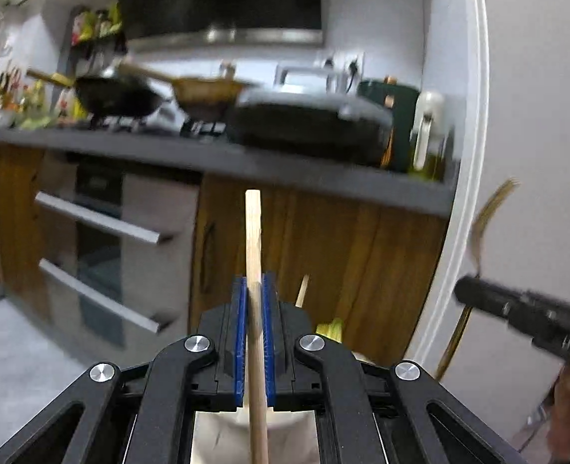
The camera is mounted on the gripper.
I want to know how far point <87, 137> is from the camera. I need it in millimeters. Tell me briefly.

The estimated depth of point <87, 137> from the camera is 579 mm.

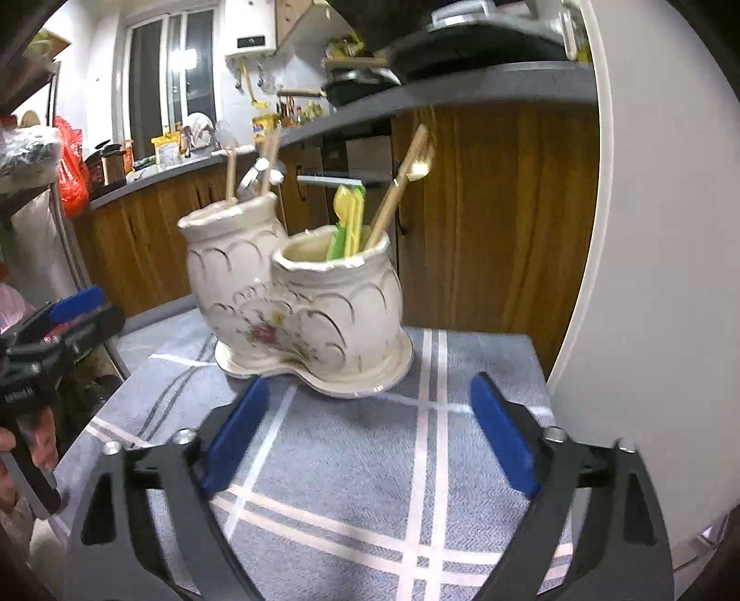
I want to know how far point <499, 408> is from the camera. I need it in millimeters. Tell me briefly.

The estimated depth of point <499, 408> from the camera is 77 mm.

